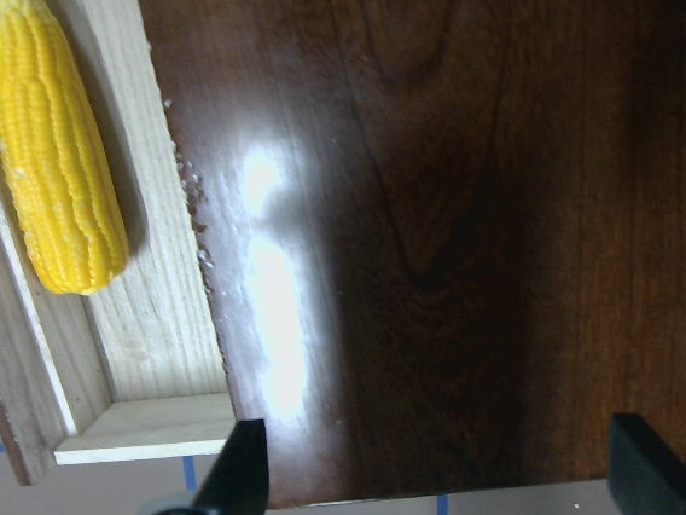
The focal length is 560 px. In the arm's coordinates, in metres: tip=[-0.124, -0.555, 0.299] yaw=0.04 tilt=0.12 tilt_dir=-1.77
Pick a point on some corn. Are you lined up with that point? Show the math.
Corn: pixel (54, 162)
Going straight down, the gripper lands at: (424, 307)
Offset right in the picture ≈ -0.191 m
Offset up in the picture ≈ 0.064 m
Picture right, in the arm's axes = (cos(yaw), sin(yaw)) = (cos(0.04), sin(0.04)) = (0.999, 0.040)
Picture up, in the arm's axes = (-sin(yaw), cos(yaw)) = (-0.040, 0.999)
Move = offset right × picture right + offset up × picture up = -0.191 × (0.999, 0.040) + 0.064 × (-0.040, 0.999) = (-0.193, 0.056) m
Goal = tip + move = (-0.124, -0.555) + (-0.193, 0.056) = (-0.317, -0.499) m
Distance to move = √((-0.193)² + 0.056²) = 0.201 m
Lined up (within 0.02 m)? 0.201 ≥ 0.02, so no
